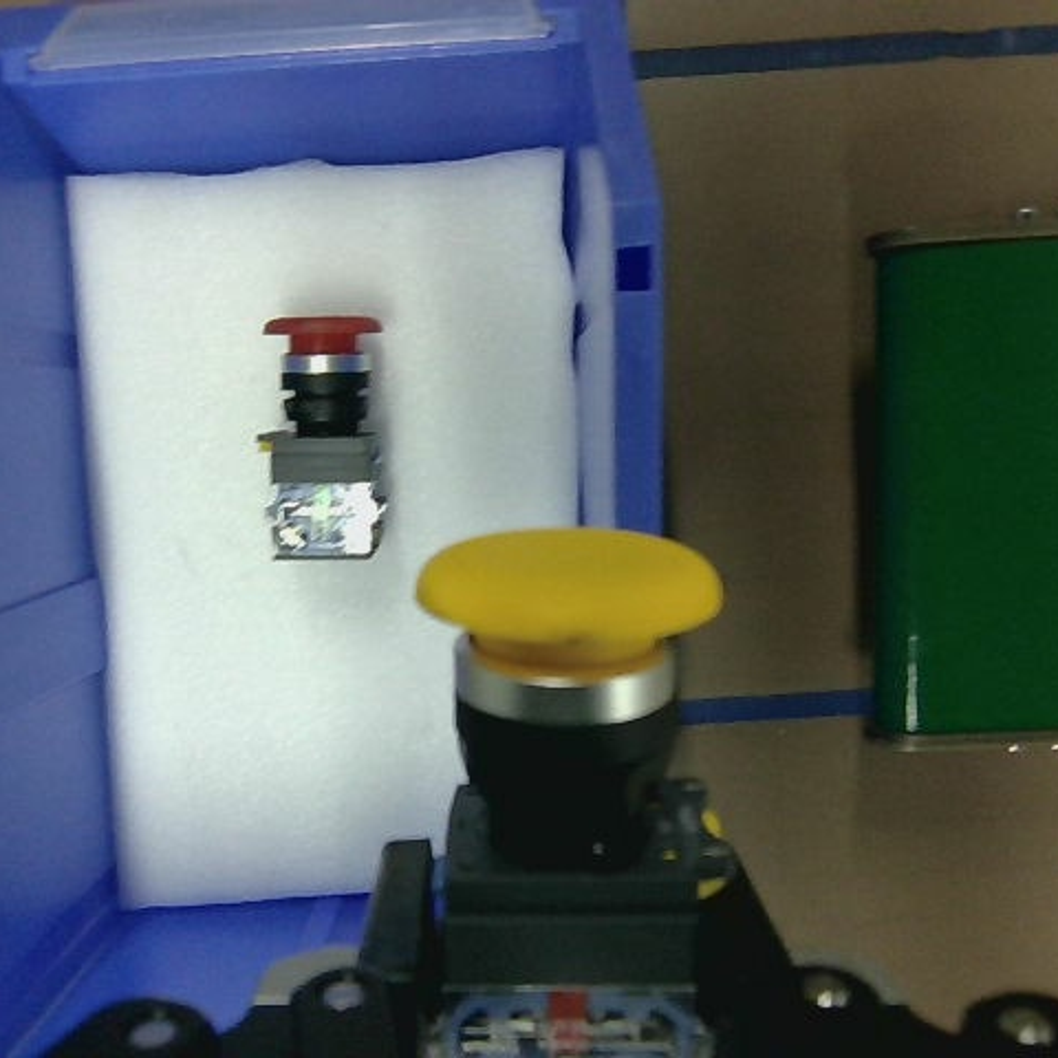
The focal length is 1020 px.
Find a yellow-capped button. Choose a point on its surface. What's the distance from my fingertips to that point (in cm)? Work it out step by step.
Where the fingertips would meet: at (572, 899), depth ≈ 16.0 cm
Yellow-capped button: at (558, 600), depth ≈ 12.9 cm
Forward = object depth - fingertip depth = 12.9 - 16.0 = -3.1 cm
Right of the fingertips ≈ -0.4 cm
Down from the fingertips ≈ -4.9 cm
Total distance = √(forward² + right² + down²) = √((-3.1)² + (-0.4)² + (-4.9)²) = 5.8 cm
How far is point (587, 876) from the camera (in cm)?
12.9
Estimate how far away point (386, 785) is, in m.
0.37
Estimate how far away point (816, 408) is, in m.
0.38
